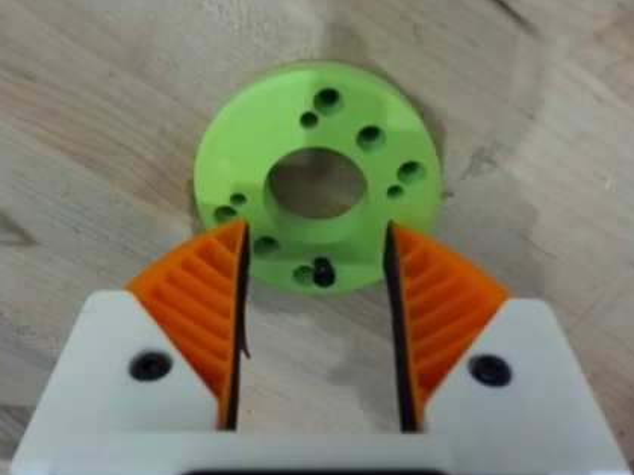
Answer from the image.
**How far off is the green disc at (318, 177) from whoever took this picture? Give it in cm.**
22.2

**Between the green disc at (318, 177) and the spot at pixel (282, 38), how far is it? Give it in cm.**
5.5

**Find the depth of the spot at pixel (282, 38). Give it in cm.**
19.8

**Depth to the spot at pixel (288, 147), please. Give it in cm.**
19.5

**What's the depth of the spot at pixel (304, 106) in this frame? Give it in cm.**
18.8

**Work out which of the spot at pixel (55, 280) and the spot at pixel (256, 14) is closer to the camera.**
spot at pixel (256, 14)

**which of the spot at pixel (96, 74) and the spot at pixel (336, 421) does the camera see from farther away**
spot at pixel (336, 421)

